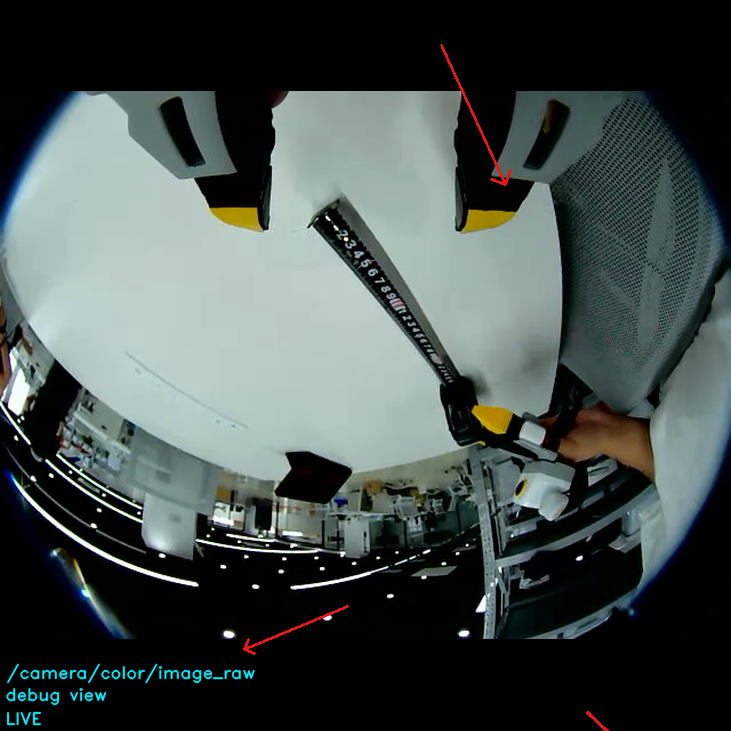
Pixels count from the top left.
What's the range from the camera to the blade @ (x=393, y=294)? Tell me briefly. It's 20.8 cm away.
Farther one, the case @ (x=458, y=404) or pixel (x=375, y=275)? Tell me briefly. The case @ (x=458, y=404), I'd say.
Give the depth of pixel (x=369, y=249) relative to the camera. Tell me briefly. Maybe 17.2 cm.
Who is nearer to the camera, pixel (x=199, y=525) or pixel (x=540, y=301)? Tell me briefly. Looks like pixel (x=540, y=301).
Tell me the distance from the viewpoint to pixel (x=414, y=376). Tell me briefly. Depth: 31.3 cm.
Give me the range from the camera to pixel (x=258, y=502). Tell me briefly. It's roughly 457.1 cm from the lens.
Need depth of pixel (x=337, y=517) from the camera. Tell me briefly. Pixel (x=337, y=517) sits about 434.6 cm away.
